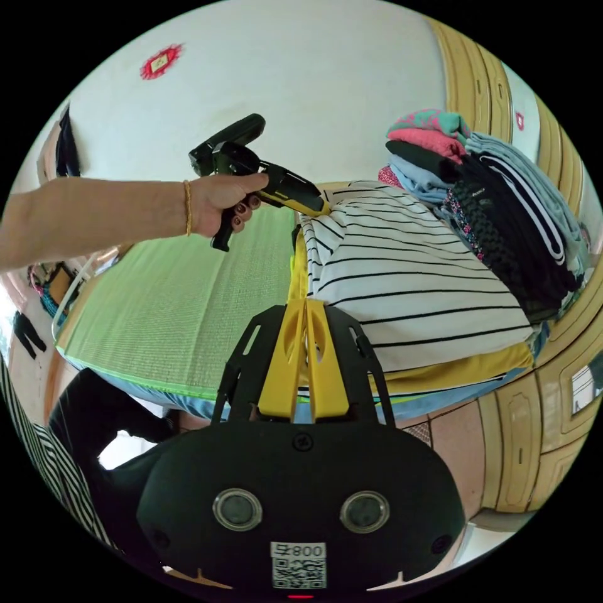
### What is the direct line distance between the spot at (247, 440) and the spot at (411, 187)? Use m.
Close to 1.262 m.

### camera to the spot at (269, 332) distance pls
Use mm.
Approximately 92 mm.

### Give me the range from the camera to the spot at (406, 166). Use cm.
I'd estimate 75.3 cm.

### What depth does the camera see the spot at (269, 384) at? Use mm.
It's 68 mm away.

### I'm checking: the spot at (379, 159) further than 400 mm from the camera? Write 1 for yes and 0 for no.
1

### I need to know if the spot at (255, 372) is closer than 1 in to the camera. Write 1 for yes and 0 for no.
0

